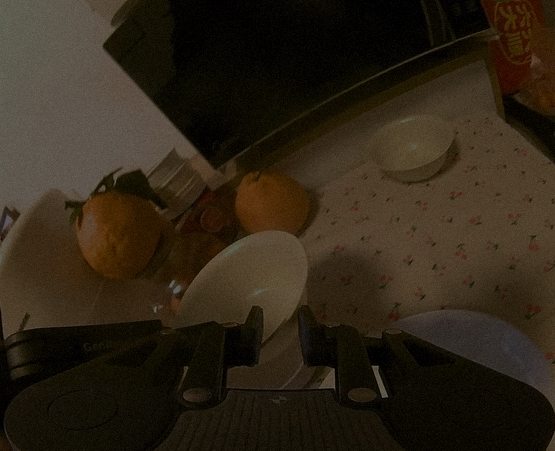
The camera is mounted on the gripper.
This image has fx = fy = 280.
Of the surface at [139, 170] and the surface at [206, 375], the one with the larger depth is the surface at [139, 170].
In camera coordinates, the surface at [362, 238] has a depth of 30 centimeters.
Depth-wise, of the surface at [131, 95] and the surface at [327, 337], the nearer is the surface at [327, 337].
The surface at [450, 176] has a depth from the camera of 28 centimeters.
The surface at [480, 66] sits 29 centimeters from the camera.
